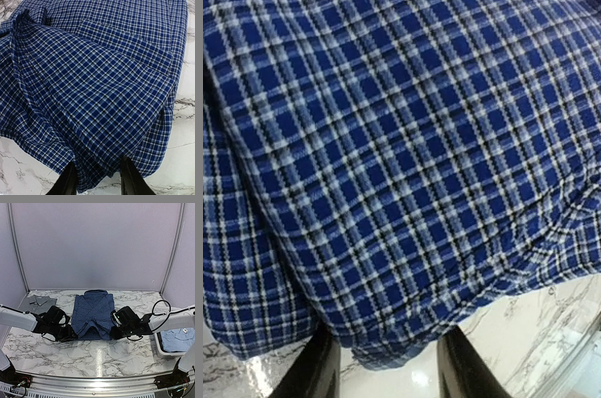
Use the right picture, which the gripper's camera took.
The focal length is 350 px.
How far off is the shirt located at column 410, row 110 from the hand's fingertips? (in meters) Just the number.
0.067
